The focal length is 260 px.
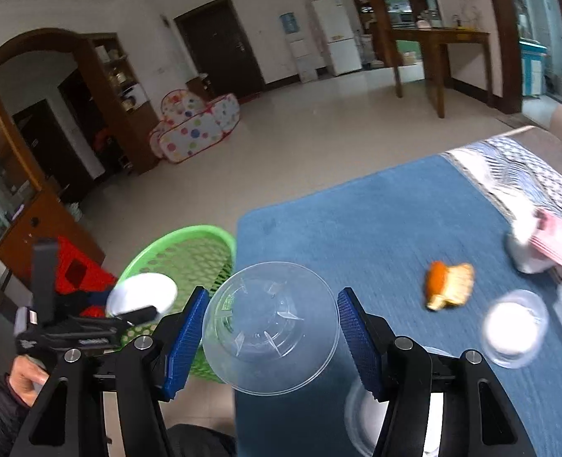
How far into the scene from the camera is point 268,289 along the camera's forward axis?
146 mm

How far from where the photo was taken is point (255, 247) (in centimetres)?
32.1

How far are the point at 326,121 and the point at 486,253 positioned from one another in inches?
92.85

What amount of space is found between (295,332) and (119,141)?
3491mm

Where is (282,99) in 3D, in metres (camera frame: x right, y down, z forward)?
(0.027, -1.868, 3.385)

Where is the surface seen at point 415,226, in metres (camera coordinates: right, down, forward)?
(0.153, -0.002, 0.262)

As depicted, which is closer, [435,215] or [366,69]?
[435,215]

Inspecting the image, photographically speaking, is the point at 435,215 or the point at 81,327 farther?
the point at 435,215

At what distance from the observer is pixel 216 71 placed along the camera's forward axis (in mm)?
3761

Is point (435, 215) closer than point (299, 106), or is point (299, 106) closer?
point (435, 215)

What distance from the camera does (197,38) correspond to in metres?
3.335

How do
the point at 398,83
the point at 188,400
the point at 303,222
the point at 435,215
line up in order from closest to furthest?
the point at 435,215 → the point at 303,222 → the point at 188,400 → the point at 398,83

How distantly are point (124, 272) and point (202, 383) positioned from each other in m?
0.679

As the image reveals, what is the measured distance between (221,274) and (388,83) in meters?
3.347

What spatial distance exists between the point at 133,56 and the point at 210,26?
1447 millimetres

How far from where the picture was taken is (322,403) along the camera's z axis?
0.167 metres

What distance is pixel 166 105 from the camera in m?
3.227

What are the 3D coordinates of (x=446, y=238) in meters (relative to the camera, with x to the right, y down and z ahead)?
(0.179, 0.011, 0.235)

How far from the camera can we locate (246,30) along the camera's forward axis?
338.1cm

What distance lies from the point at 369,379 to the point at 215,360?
85 mm

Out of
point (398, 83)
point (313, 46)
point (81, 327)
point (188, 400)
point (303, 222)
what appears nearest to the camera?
point (81, 327)

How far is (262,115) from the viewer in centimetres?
304.5

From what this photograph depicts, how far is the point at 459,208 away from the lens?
25.4 centimetres
